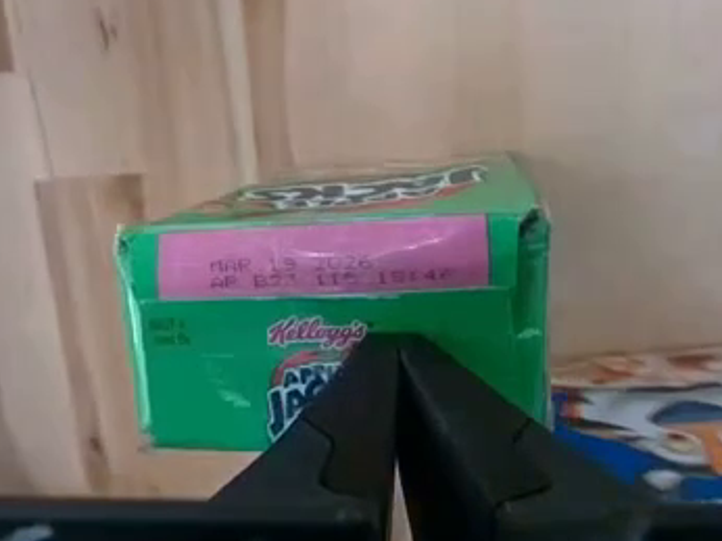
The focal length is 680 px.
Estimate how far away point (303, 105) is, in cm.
22.9
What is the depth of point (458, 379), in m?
0.086
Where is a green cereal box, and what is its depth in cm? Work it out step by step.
Pixel: (330, 255)
Endpoints: (127, 326), (545, 285)
Apparent size = √((545 − 127)² + (326 − 285)²) = 420 px
Physical size ≈ 7.1 cm
Distance = focal length × physical size ÷ apparent size = 680 × 7.1 ÷ 420 = 11.5 cm
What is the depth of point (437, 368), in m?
0.089
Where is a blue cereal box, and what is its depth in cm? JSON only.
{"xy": [706, 420], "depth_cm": 17.5}
